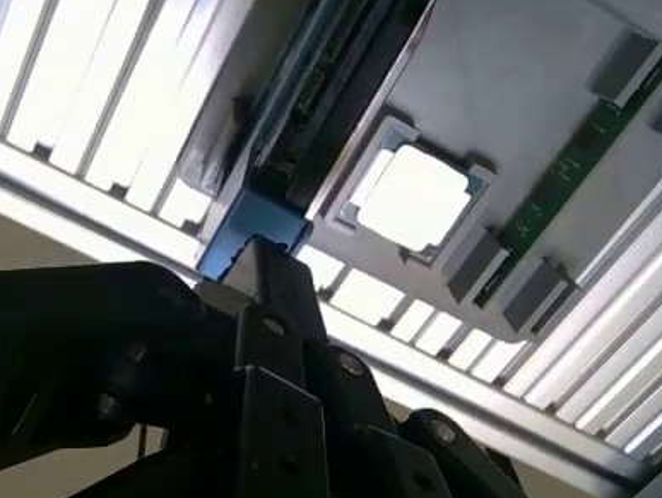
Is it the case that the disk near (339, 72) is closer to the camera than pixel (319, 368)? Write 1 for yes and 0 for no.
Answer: 0
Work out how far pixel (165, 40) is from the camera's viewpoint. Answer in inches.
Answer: 11.8 in
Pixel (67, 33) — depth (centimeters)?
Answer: 29.5 cm
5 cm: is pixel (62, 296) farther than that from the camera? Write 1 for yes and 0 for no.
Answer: 1
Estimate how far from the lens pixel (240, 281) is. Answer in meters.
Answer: 0.150 m
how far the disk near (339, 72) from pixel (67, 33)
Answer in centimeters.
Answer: 18.6 cm
